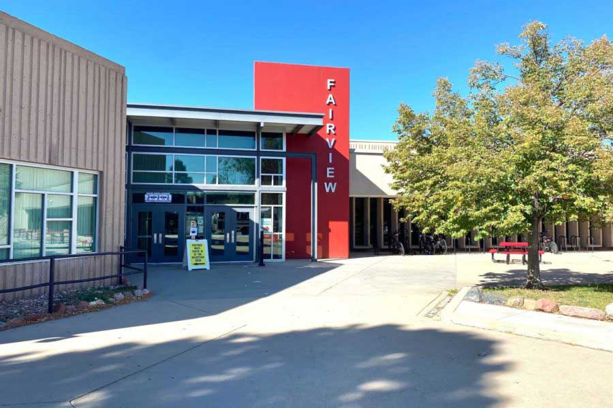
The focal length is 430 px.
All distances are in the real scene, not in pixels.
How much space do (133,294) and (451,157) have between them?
8158 millimetres

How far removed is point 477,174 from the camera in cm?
933

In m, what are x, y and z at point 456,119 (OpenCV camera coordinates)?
(4.25, -2.41, 12.22)

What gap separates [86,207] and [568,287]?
12397 millimetres

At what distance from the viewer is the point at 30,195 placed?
373 inches

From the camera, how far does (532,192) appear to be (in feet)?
30.1

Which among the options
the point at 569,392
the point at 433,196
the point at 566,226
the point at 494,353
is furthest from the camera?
the point at 566,226

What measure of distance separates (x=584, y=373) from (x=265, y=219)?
14.0 m

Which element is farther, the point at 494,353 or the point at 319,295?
the point at 319,295

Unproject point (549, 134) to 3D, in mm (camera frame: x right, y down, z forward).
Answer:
(5068, -1443, 8977)

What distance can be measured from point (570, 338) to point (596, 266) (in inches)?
520

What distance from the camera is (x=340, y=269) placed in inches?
602

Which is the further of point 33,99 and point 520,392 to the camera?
point 33,99

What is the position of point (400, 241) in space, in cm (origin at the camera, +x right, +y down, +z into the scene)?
(533, 210, 2428)

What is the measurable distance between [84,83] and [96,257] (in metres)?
4.29

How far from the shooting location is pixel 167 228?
16.7m

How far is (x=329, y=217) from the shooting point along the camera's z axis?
1906 centimetres

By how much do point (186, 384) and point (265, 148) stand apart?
46.7ft

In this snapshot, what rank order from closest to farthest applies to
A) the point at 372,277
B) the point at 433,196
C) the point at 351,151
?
the point at 433,196 < the point at 372,277 < the point at 351,151

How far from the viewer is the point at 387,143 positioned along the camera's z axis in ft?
78.0

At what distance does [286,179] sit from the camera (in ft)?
60.3

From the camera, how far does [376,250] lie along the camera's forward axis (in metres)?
23.5
